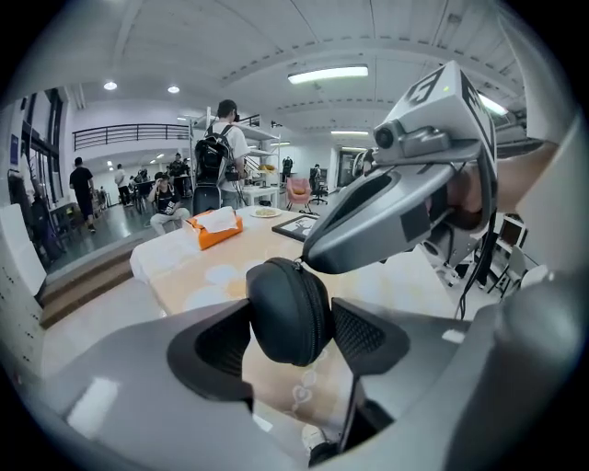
Question: The zip @ <311, 292> vs the orange tissue box @ <218, 228>: is the first one farther from the camera?
Answer: no

Question: How much is the distance from the backpack @ <218, 156> to the zip @ <311, 292>, in centimeters? Round it.
Answer: 138 centimeters

Question: does the backpack @ <218, 156> exceed 200 centimeters in distance from the camera
Answer: no

Question: Which of pixel <278, 110> and pixel <229, 241> is at the greater distance from the camera?
Answer: pixel <278, 110>

Question: Which is closer to where the photo was taken from, pixel <366, 120> or pixel <389, 154>?
Answer: pixel <389, 154>

